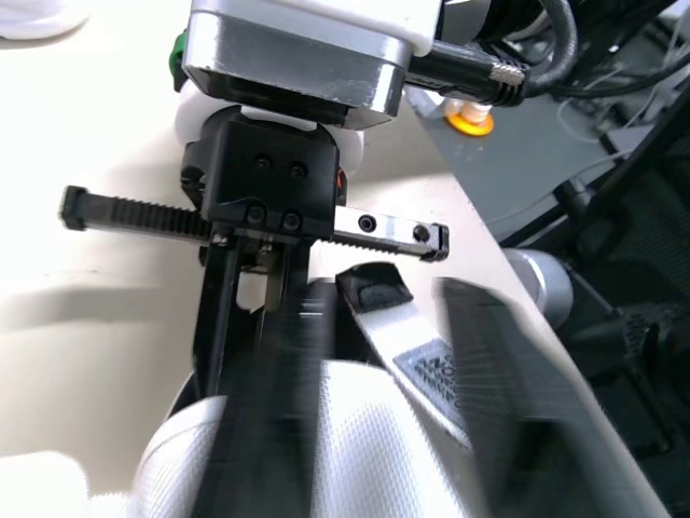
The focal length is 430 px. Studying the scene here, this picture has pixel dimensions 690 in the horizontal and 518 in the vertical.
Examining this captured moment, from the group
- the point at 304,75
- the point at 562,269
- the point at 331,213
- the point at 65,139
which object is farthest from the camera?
the point at 562,269

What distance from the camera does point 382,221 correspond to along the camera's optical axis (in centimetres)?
13.4

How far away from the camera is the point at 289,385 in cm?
6.8

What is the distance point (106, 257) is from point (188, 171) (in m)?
0.063

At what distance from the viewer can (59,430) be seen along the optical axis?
0.129 m

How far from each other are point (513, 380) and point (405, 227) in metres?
0.079

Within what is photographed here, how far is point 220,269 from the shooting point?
123 millimetres

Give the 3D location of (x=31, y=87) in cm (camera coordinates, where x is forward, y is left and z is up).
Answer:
(20.1, 15.0, 8.2)

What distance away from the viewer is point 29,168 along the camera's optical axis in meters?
0.177

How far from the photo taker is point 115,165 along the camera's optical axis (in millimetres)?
188

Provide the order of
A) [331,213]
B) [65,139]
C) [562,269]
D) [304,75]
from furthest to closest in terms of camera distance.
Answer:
[562,269] → [65,139] → [331,213] → [304,75]

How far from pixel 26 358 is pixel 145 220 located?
6.0 cm

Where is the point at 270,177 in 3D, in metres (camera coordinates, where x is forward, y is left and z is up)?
(0.116, 0.020, 0.022)

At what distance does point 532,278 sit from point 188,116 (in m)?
0.314

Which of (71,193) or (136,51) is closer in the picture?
(71,193)

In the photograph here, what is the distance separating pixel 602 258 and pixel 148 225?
58.1cm

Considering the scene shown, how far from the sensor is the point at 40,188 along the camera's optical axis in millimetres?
173

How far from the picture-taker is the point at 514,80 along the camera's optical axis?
9.3 centimetres

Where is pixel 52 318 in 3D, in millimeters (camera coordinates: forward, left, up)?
(147, 102, -21)

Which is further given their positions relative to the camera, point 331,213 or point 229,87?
point 331,213

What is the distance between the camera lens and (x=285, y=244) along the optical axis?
12.6 cm

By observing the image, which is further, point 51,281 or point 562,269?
point 562,269

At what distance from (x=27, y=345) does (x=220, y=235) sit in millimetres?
80
